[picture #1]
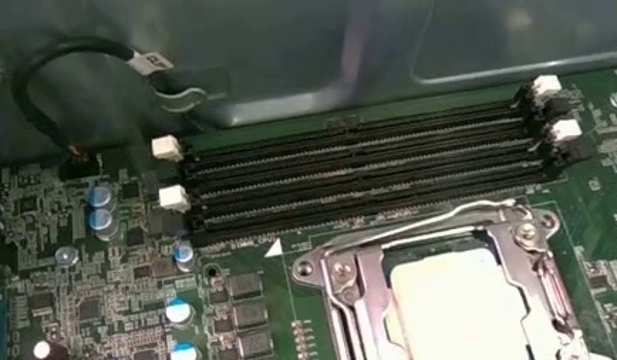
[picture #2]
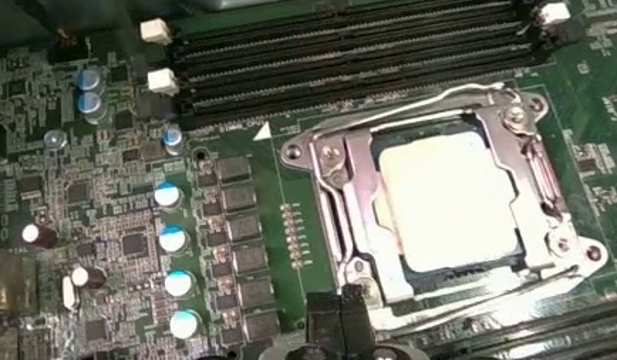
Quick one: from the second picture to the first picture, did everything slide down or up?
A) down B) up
A
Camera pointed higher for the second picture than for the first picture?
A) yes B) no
B
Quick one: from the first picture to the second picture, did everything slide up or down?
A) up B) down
A
